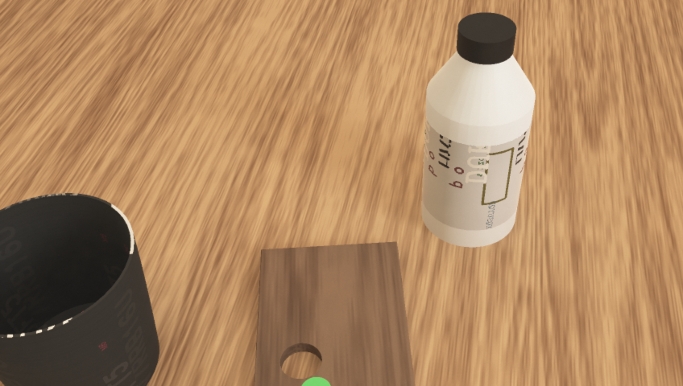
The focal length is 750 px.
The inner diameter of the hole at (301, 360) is 0.9 in.
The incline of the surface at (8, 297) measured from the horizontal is 86°.
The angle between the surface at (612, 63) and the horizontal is 0°.
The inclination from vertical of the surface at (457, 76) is 32°.
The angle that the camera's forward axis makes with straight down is 46°.
